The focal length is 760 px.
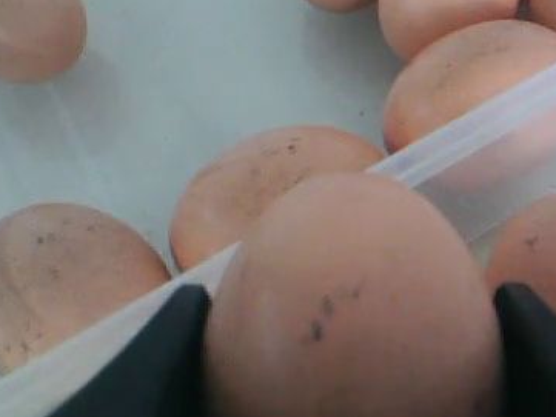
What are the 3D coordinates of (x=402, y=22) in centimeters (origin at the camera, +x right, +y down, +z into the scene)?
(3.7, -5.5, 21.9)

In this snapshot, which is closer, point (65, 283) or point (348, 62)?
point (65, 283)

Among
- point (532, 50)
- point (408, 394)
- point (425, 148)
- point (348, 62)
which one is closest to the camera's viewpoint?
point (408, 394)

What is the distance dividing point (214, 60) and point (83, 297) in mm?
124

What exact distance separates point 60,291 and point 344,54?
0.435 ft

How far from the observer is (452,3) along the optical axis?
0.689ft

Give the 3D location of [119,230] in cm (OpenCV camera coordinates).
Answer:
(-3.8, 0.5, 18.9)

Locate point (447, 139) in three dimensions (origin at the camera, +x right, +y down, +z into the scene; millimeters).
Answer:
(36, -15, 158)

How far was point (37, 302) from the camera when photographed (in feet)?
0.565

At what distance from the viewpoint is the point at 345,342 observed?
8.7 centimetres

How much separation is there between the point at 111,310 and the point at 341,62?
127 millimetres

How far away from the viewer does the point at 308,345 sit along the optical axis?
87 millimetres

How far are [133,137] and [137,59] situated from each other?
0.123ft

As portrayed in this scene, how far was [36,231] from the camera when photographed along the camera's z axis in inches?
7.26

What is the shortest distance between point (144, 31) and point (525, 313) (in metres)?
0.217

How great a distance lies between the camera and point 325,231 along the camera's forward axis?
9.4 centimetres

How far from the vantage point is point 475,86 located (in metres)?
0.182

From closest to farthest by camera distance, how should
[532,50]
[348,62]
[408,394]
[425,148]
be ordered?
[408,394] → [425,148] → [532,50] → [348,62]

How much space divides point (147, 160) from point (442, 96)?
0.106 metres

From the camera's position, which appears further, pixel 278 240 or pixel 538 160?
pixel 538 160

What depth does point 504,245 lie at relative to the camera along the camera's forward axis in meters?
0.148

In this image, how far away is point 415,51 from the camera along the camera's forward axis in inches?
8.67

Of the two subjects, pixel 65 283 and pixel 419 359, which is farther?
pixel 65 283
